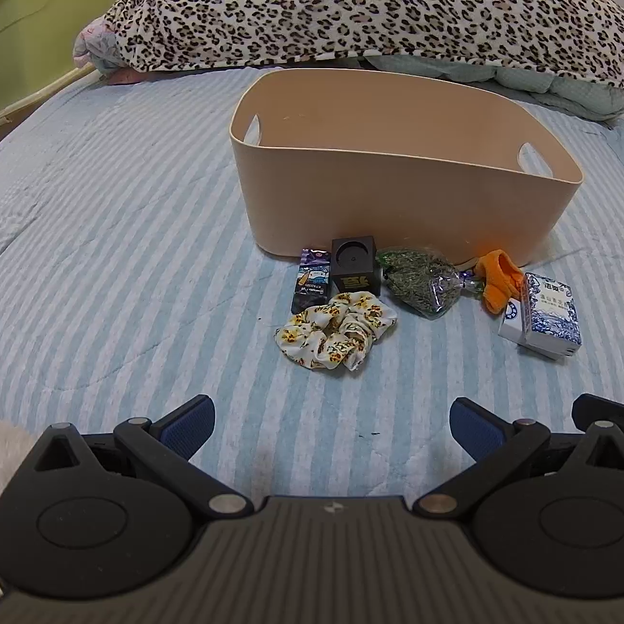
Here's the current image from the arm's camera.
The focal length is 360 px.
**Question:** If I want a cropped picture showing the small dark card pack at pixel 309,285 without the blue-and-white tissue pack at pixel 547,315, should I cut from the left or right side?
**Answer:** right

**Question:** If I'm setting the beige bin at pixel 395,202 down, will it need less room than the black cube at pixel 355,264?
**Answer:** no

**Question:** If the image is rotated 180 degrees, which side of the blue-and-white tissue pack at pixel 547,315 does the small dark card pack at pixel 309,285 end up on: left or right?
**Answer:** right

